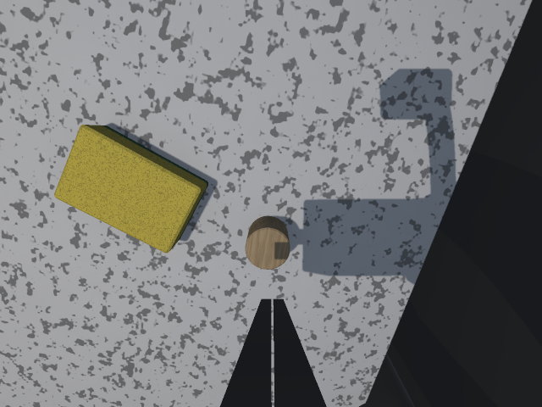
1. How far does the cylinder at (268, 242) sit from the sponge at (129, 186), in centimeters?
11.9 cm
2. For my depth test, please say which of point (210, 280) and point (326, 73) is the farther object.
point (210, 280)
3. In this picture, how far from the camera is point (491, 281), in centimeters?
45.4 cm
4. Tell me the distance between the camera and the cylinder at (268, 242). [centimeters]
22.7 cm
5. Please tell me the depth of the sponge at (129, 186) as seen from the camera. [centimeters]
21.9 cm
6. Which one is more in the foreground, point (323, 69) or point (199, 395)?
point (323, 69)
